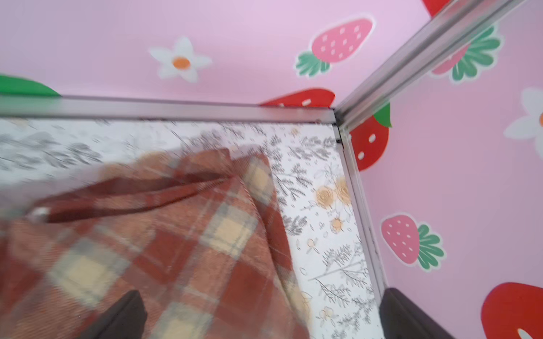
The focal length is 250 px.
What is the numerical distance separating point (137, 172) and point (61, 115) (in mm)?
104

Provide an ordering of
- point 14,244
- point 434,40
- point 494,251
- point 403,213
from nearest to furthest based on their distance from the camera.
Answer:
point 14,244
point 494,251
point 434,40
point 403,213

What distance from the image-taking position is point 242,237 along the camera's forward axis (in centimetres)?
25.1

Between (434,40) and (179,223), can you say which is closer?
(179,223)

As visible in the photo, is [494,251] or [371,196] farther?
[371,196]

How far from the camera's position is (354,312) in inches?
12.31

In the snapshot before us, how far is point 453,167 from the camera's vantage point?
29.5cm

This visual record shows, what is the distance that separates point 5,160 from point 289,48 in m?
0.305

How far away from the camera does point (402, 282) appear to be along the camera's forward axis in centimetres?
36.5

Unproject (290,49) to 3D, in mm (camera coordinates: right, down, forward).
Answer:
(22, -129, 280)

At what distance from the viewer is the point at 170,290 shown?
22.0 centimetres

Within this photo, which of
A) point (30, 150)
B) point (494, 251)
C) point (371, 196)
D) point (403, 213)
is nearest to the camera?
point (30, 150)

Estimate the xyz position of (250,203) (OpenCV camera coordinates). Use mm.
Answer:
(-23, 34, 262)

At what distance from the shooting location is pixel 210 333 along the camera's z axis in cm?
22.3

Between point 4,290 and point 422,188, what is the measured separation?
432 millimetres

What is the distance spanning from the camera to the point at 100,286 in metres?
0.200

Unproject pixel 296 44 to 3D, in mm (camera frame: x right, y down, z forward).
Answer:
(27, -131, 274)

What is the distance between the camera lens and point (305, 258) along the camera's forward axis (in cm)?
31.1

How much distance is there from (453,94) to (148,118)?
360 millimetres

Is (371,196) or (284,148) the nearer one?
(284,148)

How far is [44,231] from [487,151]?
1.351 feet

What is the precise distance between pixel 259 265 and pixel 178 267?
0.079 meters

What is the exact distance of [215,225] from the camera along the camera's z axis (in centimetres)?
24.6
